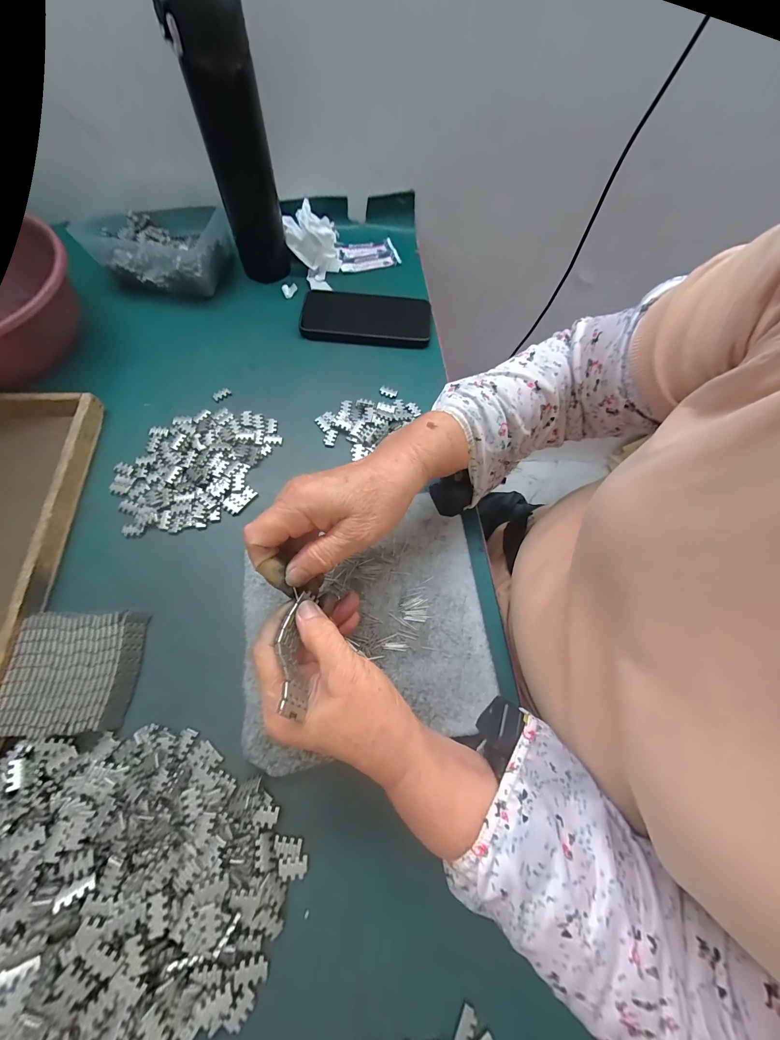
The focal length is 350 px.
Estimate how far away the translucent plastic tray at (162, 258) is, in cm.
46.0
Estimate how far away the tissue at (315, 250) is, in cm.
47.1
